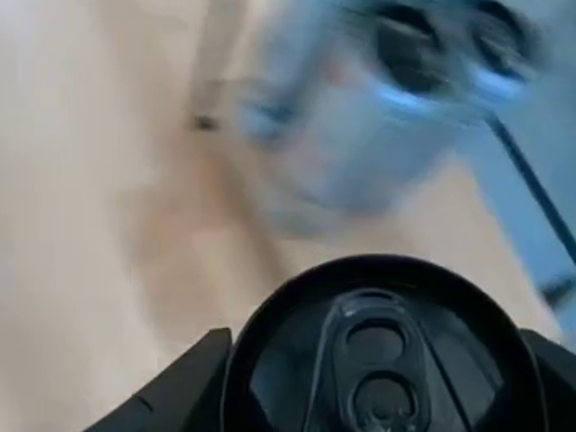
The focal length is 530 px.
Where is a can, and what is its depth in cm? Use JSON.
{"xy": [367, 142], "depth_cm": 30.7}
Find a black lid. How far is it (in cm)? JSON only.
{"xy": [385, 416], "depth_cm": 8.5}
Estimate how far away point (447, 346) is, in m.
0.091
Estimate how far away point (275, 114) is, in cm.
38.3
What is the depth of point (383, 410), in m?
0.085
